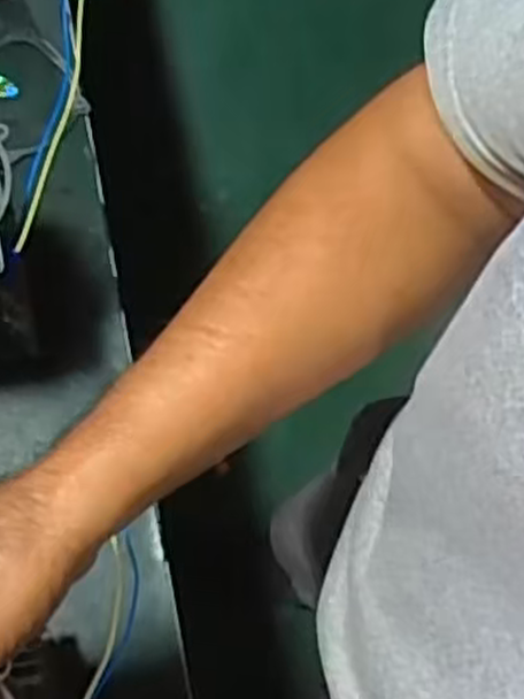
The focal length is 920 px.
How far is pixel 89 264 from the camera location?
762 mm

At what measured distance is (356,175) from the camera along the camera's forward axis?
15.37 inches

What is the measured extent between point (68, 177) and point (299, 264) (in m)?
0.466

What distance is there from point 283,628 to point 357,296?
3.635 feet

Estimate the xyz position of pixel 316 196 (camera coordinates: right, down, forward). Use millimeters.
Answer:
(22, -64, 390)

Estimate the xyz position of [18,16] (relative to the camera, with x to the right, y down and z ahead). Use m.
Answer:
(-0.228, -0.313, 0.836)

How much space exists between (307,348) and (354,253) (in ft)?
0.143

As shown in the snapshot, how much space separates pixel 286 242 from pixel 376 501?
128mm

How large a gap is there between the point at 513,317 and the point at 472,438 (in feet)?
0.120

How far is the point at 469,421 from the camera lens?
0.276 meters

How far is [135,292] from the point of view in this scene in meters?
1.275

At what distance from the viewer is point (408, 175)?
389mm

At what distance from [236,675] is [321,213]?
113.7 centimetres

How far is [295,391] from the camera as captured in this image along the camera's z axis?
395mm

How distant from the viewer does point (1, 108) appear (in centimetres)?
80.4

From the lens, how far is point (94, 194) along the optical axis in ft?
2.610

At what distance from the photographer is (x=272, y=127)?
1935mm

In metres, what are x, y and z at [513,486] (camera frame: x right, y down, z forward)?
(0.065, 0.036, 0.251)
